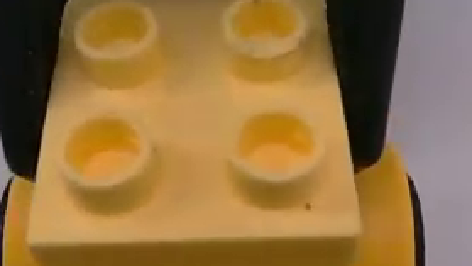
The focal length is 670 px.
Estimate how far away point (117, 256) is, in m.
0.066
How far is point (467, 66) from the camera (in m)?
0.148
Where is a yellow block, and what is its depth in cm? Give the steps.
Pixel: (197, 192)
Endpoints: (40, 158), (347, 147)
Size in the image = √((347 - 40)² + (158 - 147)²) = 307 px
Real size ≈ 3.1 cm
Depth = focal length × real size / size in the image = 670 × 3.1 / 307 = 6.8 cm
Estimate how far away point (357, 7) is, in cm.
7.0
